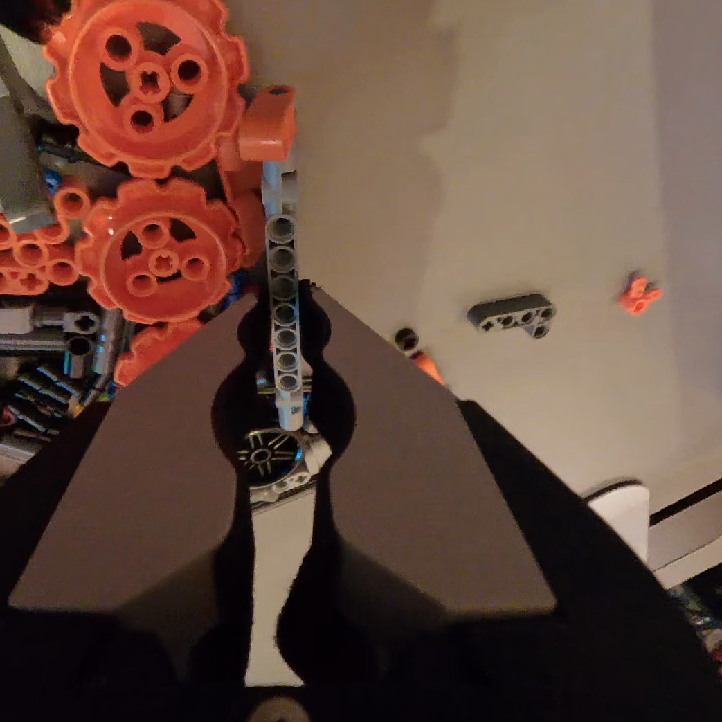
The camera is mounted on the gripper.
1. What's the as-the-crow-flies distance from the spot at (34, 48) to the small orange connector block seen at (268, 123)? Reply in plain English.
5.2 centimeters or so.
2. Looking at this photo, what's the depth of the spot at (120, 80)? Reply in plain English.
Looks like 11.1 centimeters.
3. So is the small orange connector block seen at (268, 123) further from the camera than 20 centimeters, would you say? Write 1 for yes and 0 for no.
0
4. I'd like the distance from the camera to the small black spoked wheel hub seen at (262, 457). Reply in plain English.
Depth: 20.2 centimeters.
5. Between the light grey perforated plastic beam seen at (284, 317) and the short dark grey three-hole beam seen at (513, 309), which is further from where the shot was taken? Reply in plain English.
The short dark grey three-hole beam sits farther back.
